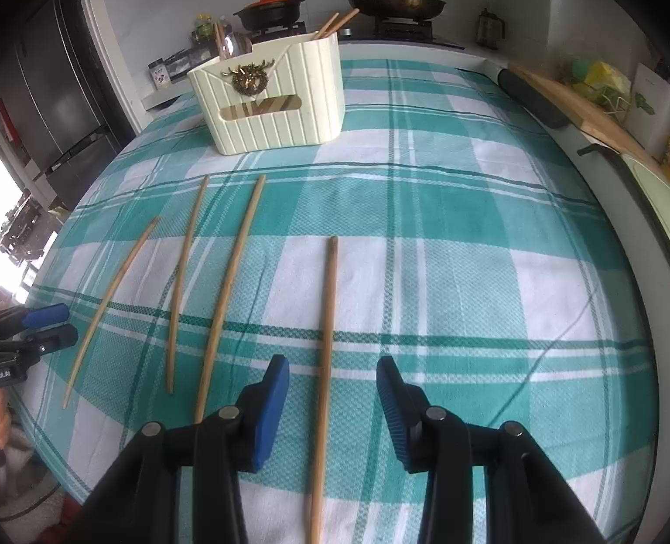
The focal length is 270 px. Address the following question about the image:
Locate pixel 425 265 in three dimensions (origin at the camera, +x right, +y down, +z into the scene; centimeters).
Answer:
(6.3, -0.5, 17.9)

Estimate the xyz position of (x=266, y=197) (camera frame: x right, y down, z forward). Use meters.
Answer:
(-0.063, -0.070, 0.237)

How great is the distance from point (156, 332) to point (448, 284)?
0.708 ft

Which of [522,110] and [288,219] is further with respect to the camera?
[522,110]

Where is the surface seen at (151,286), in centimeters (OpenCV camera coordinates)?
(-16.0, 1.0, 19.4)

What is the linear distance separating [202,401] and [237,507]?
0.119m

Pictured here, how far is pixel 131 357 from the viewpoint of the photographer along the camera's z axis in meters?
0.158

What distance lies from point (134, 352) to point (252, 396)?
0.502ft

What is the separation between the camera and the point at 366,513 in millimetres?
97

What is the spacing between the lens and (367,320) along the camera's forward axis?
0.532 ft

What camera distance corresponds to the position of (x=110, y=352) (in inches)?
6.41

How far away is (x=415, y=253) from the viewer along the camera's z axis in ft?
0.609

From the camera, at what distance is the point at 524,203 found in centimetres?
20.6

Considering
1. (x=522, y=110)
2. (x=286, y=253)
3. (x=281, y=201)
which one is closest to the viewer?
(x=286, y=253)

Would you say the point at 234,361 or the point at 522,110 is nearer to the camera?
the point at 234,361

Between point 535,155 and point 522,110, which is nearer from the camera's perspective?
point 535,155

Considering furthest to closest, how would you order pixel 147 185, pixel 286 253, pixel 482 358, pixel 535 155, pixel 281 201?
pixel 147 185 > pixel 535 155 > pixel 281 201 > pixel 286 253 > pixel 482 358

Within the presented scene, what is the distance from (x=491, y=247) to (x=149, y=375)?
275mm

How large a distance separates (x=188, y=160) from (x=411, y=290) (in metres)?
0.339

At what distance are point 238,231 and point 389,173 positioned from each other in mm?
147

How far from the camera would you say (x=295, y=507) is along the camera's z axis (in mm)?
101

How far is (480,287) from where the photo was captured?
16.5 centimetres

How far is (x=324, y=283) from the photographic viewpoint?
180 mm
